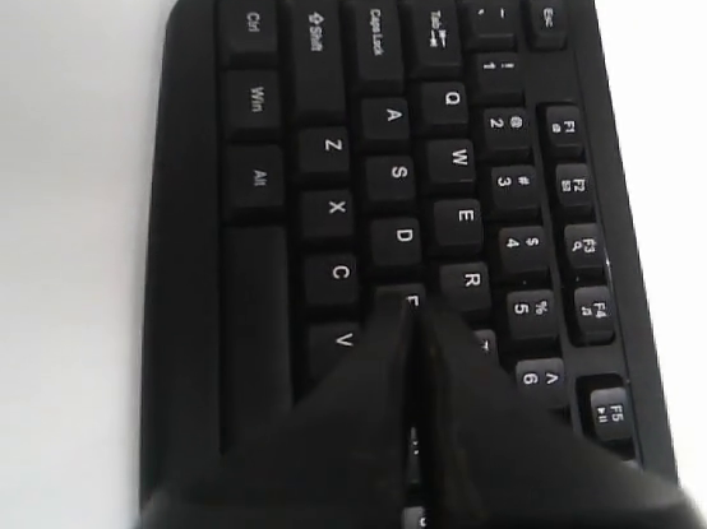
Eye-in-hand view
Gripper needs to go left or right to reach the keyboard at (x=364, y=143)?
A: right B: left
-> B
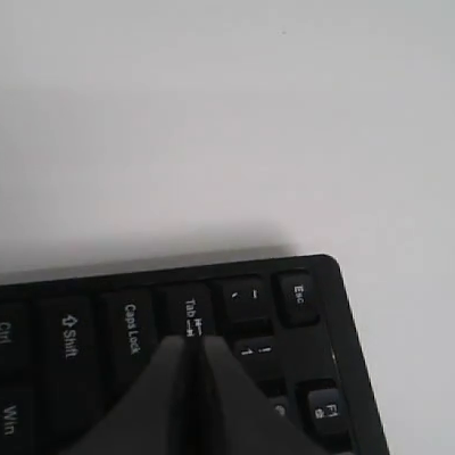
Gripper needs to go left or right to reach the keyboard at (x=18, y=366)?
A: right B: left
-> B
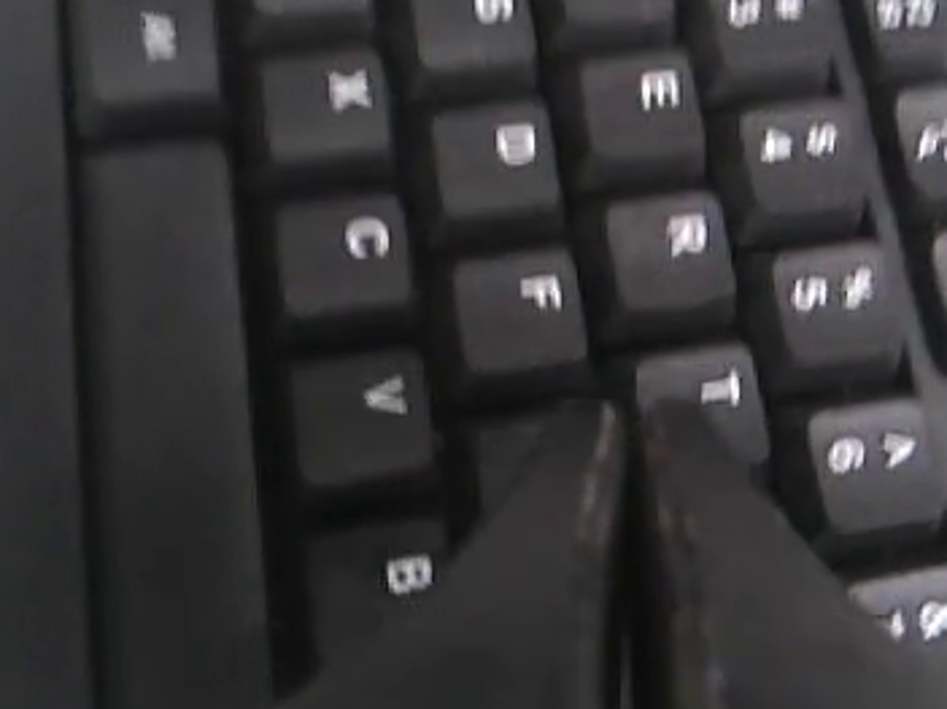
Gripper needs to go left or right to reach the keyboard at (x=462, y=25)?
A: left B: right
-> A
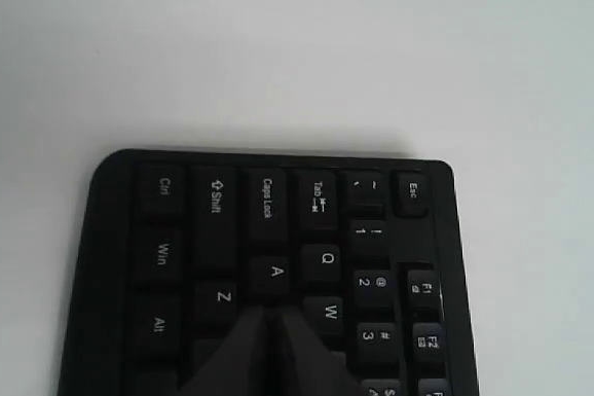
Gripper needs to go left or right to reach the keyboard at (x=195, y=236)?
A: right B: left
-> B
